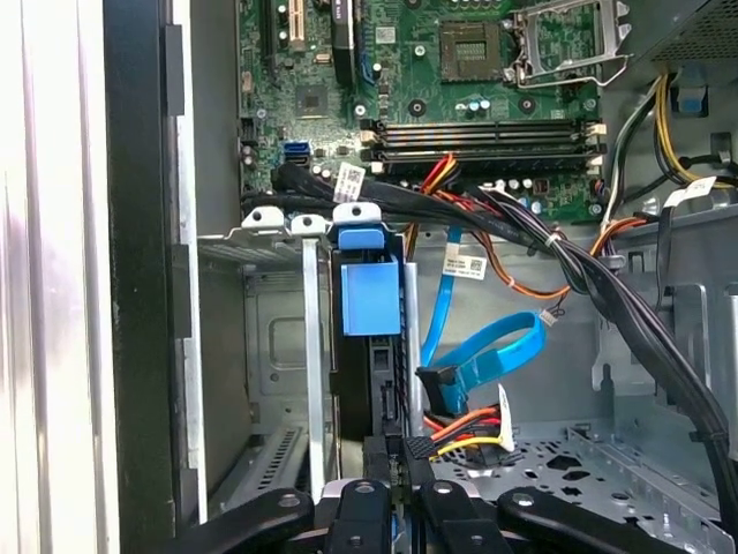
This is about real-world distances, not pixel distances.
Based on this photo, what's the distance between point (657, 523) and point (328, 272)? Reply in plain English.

Just about 18.3 centimetres.

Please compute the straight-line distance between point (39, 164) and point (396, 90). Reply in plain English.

Best guess: 25.9 centimetres.

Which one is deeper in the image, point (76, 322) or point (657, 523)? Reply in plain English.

Point (76, 322) sits farther back.

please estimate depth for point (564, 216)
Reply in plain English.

Depth: 31.0 centimetres.

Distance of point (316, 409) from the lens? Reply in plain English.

Around 16.9 centimetres.

